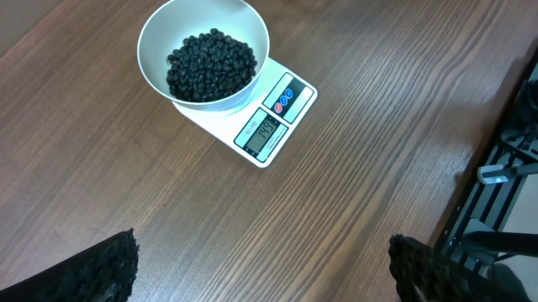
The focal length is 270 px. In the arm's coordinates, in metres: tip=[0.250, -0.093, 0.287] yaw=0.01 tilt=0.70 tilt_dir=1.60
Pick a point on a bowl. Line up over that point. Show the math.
Bowl: pixel (186, 18)
Spot straight below the gripper: (273, 227)
Gap right in the picture ≈ -0.125 m
Gap up in the picture ≈ 0.289 m
Picture right, in the arm's axes = (cos(yaw), sin(yaw)) = (cos(0.01), sin(0.01)) = (1.000, 0.010)
Picture up, in the arm's axes = (-sin(yaw), cos(yaw)) = (-0.010, 1.000)
Move = gap right × picture right + gap up × picture up = -0.125 × (1.000, 0.010) + 0.289 × (-0.010, 1.000) = (-0.128, 0.288) m
Goal = tip + move = (0.250, -0.093) + (-0.128, 0.288) = (0.122, 0.195) m
Length of the move = √((-0.128)² + 0.288²) = 0.315 m
Lined up already (within 0.02 m)? 0.315 ≥ 0.02, so no
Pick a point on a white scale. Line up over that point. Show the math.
White scale: pixel (253, 127)
Spot straight below the gripper: (273, 227)
Gap right in the picture ≈ -0.030 m
Gap up in the picture ≈ 0.143 m
Picture right, in the arm's axes = (cos(yaw), sin(yaw)) = (cos(0.01), sin(0.01)) = (1.000, 0.010)
Picture up, in the arm's axes = (-sin(yaw), cos(yaw)) = (-0.010, 1.000)
Move = gap right × picture right + gap up × picture up = -0.030 × (1.000, 0.010) + 0.143 × (-0.010, 1.000) = (-0.031, 0.143) m
Goal = tip + move = (0.250, -0.093) + (-0.031, 0.143) = (0.219, 0.050) m
Length of the move = √((-0.031)² + 0.143²) = 0.146 m
Lined up already (within 0.02 m)? 0.146 ≥ 0.02, so no
